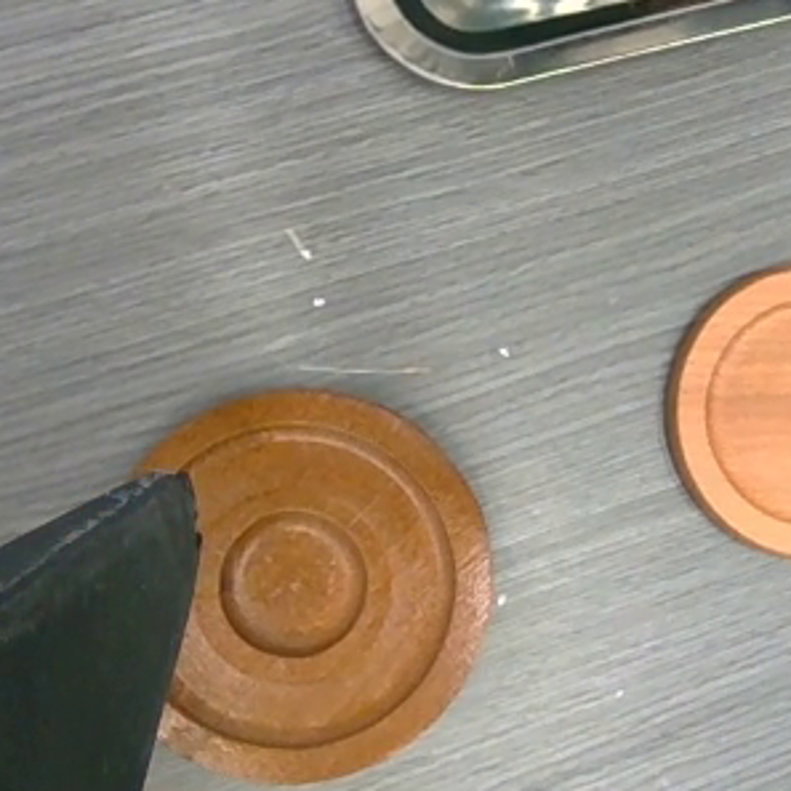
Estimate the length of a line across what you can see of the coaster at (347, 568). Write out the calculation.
Actual size ≈ 10.7 cm
Opposite edges: (307, 393), (334, 775)
Size in the image = √((334 − 307)² + (775 − 393)²) = 383 px
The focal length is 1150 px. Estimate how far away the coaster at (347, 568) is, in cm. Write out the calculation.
Depth = focal length × actual size / size in the image = 1150 × 10.7 / 383 = 32.1 cm
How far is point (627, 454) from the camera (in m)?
0.35
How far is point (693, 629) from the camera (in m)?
0.35
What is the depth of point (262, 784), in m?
0.33
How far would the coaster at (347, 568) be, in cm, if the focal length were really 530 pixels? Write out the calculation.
Depth = focal length × actual size / size in the image = 530 × 10.7 / 383 = 14.8 cm
